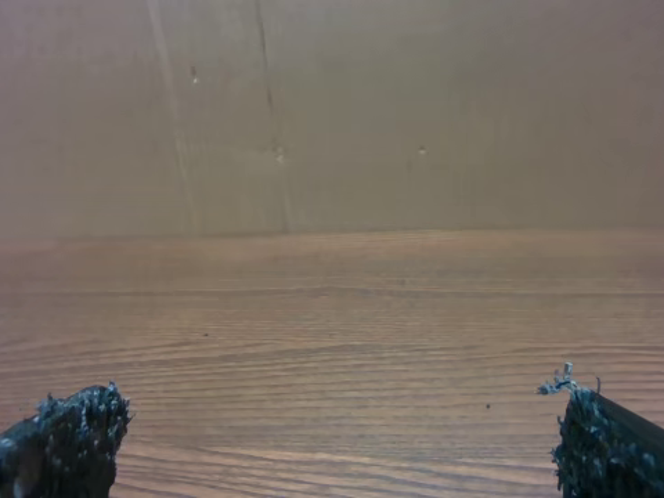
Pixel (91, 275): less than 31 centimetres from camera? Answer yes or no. No.
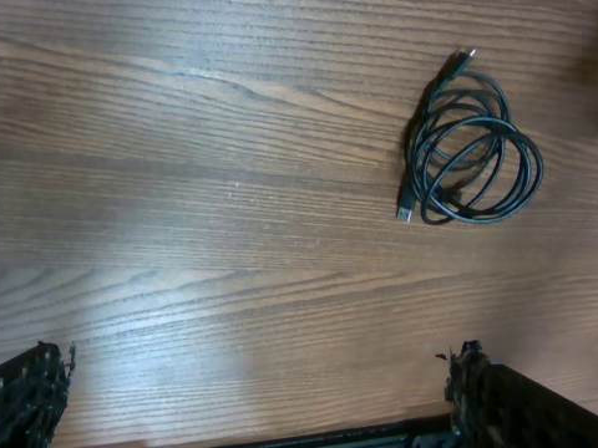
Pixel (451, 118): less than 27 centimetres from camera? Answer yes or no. No.
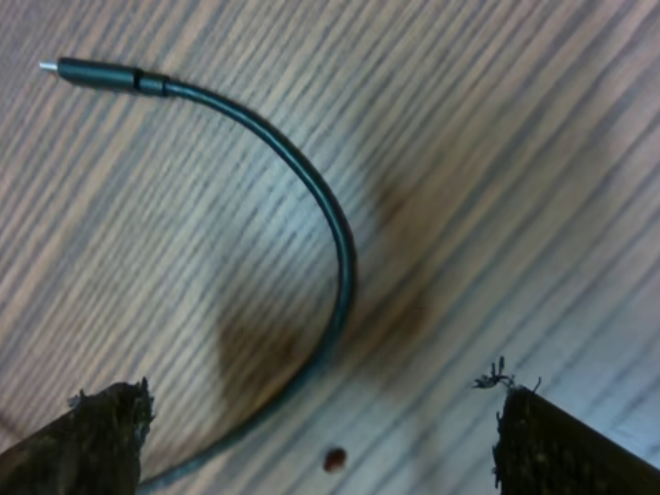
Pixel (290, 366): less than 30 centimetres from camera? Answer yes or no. Yes.
